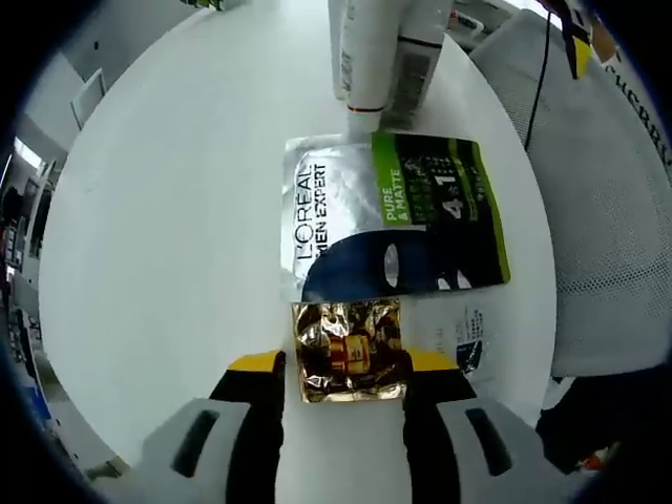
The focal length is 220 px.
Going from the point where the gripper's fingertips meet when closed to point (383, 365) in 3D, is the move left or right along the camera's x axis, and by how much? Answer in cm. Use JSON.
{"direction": "right", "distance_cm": 2.8}

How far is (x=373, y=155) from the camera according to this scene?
0.478 feet

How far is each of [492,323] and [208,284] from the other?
7.81 inches

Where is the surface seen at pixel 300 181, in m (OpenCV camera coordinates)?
(-0.027, -0.048, 0.145)

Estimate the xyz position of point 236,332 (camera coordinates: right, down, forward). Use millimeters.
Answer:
(-67, 52, 125)

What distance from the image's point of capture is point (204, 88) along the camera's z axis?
0.18 meters

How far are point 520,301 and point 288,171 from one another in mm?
198

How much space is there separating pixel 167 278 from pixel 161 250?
0.03 m

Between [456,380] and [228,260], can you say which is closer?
[456,380]

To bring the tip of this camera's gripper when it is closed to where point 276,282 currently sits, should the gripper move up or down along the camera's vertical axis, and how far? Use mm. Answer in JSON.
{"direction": "up", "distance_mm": 31}

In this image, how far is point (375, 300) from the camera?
12.6 cm

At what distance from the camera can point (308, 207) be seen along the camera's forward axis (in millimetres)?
140

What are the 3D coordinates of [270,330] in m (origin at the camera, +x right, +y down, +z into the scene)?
(-0.043, 0.048, 0.125)

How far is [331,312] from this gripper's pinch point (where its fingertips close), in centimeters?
1.5

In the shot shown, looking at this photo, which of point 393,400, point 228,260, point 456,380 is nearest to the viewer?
point 456,380

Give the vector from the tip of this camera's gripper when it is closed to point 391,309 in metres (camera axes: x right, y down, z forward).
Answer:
(0.032, -0.016, 0.001)

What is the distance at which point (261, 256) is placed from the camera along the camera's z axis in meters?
0.14

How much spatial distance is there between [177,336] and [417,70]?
0.24 metres

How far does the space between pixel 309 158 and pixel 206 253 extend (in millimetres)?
101

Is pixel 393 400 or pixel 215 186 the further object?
pixel 215 186

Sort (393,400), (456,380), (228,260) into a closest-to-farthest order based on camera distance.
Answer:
(456,380) < (393,400) < (228,260)

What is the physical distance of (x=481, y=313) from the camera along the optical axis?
0.12m

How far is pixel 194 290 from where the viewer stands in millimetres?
131

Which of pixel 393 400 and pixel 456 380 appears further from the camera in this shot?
pixel 393 400

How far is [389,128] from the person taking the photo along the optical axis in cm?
15.3

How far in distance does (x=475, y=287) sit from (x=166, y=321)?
0.23 m

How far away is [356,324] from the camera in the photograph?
124 millimetres
